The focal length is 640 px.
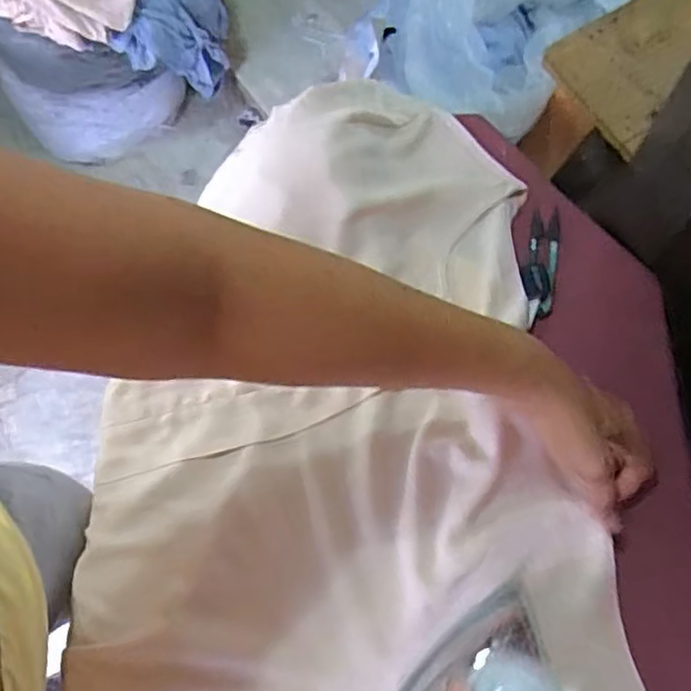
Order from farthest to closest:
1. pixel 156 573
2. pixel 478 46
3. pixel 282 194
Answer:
pixel 478 46 > pixel 282 194 > pixel 156 573

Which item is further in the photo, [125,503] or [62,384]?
[62,384]

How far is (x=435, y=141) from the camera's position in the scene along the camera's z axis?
0.582 meters

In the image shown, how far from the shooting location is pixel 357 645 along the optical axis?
0.455 meters

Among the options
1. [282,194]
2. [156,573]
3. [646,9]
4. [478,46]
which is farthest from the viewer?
[478,46]

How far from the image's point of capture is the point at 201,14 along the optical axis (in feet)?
4.687

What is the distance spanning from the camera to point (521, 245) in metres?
0.532

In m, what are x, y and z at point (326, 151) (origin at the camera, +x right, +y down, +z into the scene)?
(-0.017, -0.167, 0.552)

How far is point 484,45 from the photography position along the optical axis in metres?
1.190

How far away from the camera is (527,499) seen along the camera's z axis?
1.539ft

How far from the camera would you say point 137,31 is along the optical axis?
4.241 feet

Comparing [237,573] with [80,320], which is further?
[237,573]

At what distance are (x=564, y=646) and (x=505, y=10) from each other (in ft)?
3.848

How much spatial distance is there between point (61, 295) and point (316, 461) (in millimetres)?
307

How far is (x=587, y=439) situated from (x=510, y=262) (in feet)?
0.584

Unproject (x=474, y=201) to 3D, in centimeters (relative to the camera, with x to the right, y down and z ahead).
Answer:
(11.2, -12.5, 55.6)

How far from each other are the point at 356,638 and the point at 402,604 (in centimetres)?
4.0

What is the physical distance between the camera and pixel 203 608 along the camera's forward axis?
1.542 ft

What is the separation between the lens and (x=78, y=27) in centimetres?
123.3

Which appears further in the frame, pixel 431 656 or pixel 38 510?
pixel 38 510

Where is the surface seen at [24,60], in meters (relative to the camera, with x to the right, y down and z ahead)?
(-0.668, -0.594, 1.332)

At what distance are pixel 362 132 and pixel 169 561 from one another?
0.393 meters

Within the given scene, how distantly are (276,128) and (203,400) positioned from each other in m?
0.248
